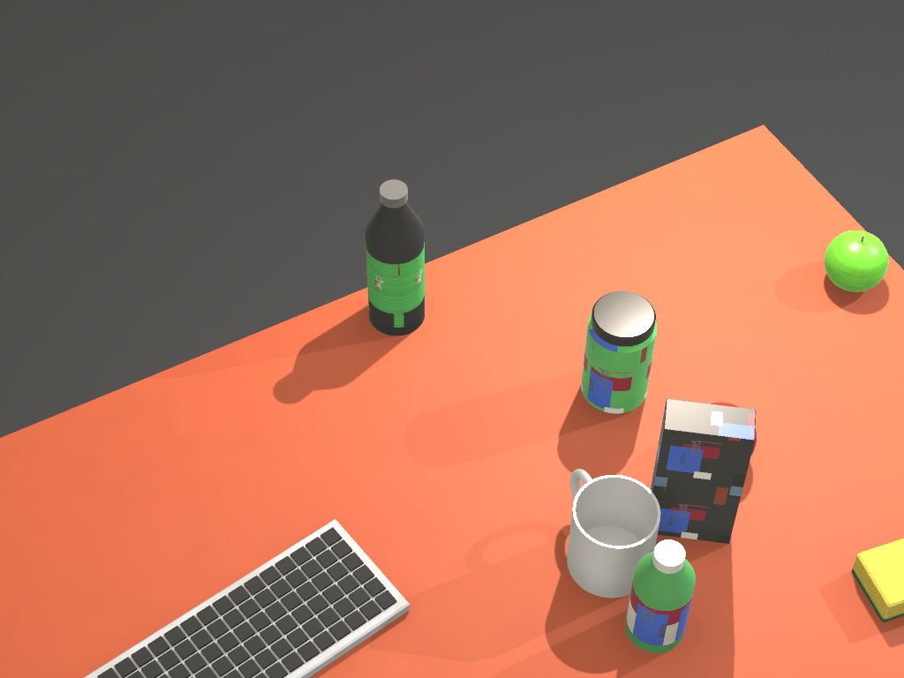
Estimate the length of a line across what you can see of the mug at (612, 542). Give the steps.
Physical size ≈ 12.5 cm
Edges: (610, 597), (616, 474)
Size in pixels = √((616 - 610)² + (597 - 474)²) = 123 px
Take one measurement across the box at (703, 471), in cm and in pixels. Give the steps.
Physical size ≈ 8.9 cm
Edges: (655, 463), (744, 478)
Size in pixels = √((744 - 655)² + (478 - 463)²) = 90 px
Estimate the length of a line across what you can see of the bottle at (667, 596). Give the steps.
Physical size ≈ 5.8 cm
Edges: (631, 589), (690, 602)
Size in pixels = √((690 - 631)² + (602 - 589)²) = 60 px
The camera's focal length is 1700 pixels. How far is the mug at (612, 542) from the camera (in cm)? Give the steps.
Distance from the camera = focal length · physical size / size in pixels = 1700 · 12.5 / 123 = 172.8 cm
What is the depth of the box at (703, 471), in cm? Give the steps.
Distance from the camera = focal length · physical size / size in pixels = 1700 · 8.9 / 90 = 168.1 cm
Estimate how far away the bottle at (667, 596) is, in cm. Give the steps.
Distance from the camera = focal length · physical size / size in pixels = 1700 · 5.8 / 60 = 164.3 cm
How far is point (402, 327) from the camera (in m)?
1.947
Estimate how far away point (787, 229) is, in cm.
206.9
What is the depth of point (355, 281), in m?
2.906
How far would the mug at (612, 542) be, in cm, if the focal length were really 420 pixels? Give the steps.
Distance from the camera = focal length · physical size / size in pixels = 420 · 12.5 / 123 = 42.7 cm
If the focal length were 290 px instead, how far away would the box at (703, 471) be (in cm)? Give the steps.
Distance from the camera = focal length · physical size / size in pixels = 290 · 8.9 / 90 = 28.7 cm
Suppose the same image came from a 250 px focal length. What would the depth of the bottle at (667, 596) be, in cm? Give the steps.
Distance from the camera = focal length · physical size / size in pixels = 250 · 5.8 / 60 = 24.2 cm
